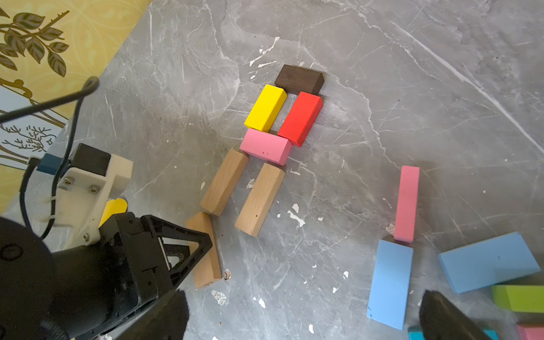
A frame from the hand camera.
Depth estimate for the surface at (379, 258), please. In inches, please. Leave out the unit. 8.2
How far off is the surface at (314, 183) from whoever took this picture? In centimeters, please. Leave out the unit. 27.3
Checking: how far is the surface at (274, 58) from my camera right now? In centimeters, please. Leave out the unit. 36.2
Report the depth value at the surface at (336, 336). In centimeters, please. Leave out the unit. 21.7
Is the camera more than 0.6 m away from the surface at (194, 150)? nope
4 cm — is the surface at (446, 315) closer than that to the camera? nope
